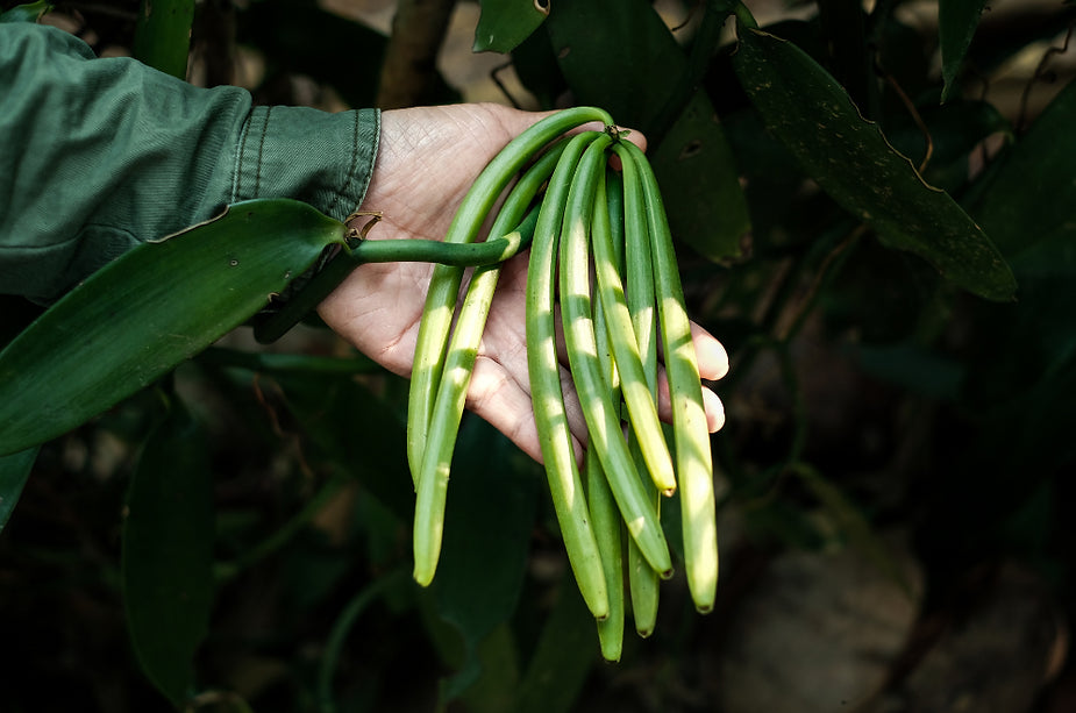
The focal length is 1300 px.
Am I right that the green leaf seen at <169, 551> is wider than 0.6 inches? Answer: yes
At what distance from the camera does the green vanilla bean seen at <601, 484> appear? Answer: 17.1 inches, roughly.
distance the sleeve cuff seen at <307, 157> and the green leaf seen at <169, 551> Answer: I'd say 7.1 inches.
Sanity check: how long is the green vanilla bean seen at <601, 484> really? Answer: 6.2 inches.
